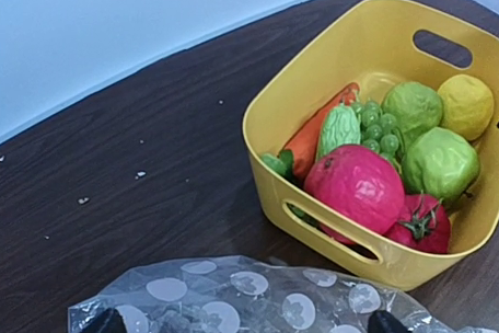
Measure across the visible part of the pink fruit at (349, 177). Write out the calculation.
True size: about 7.4 cm
Edges: (319, 158), (401, 210)
Size in pixels = sqrt((401 - 319)^2 + (210 - 158)^2) = 97 px
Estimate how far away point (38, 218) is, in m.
0.363
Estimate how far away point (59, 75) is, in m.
0.476
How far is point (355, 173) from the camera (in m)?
0.253
